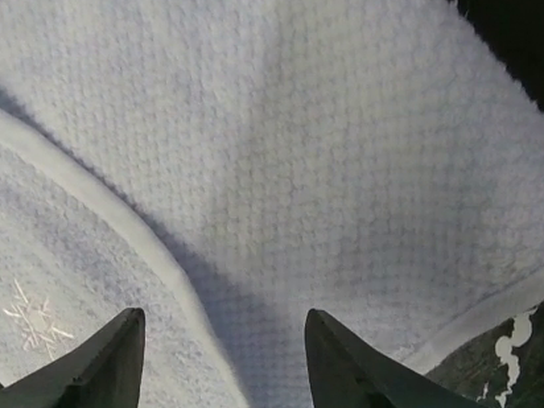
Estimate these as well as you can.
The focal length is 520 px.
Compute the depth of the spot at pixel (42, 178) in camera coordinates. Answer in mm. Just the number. 194
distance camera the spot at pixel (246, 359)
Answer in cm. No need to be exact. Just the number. 18
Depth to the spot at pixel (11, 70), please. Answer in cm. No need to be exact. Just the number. 19
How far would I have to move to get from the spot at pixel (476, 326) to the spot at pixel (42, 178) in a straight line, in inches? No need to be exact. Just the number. 6
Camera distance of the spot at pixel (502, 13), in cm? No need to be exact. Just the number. 13
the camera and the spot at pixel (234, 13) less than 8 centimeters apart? no
